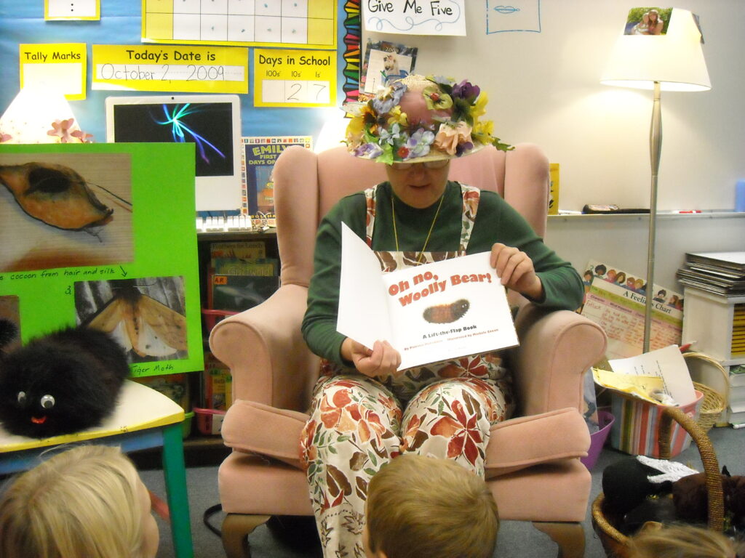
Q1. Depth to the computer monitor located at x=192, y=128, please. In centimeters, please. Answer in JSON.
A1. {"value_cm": 318.3}

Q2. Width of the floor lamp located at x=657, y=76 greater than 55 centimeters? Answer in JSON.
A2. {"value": false}

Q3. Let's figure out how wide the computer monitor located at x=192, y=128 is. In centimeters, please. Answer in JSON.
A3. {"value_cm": 48.7}

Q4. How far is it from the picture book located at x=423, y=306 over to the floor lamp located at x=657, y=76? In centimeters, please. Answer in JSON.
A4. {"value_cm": 137.6}

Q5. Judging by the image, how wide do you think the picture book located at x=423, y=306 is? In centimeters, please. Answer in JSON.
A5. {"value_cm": 26.0}

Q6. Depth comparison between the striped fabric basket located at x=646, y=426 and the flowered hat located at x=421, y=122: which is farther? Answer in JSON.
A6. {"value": "striped fabric basket"}

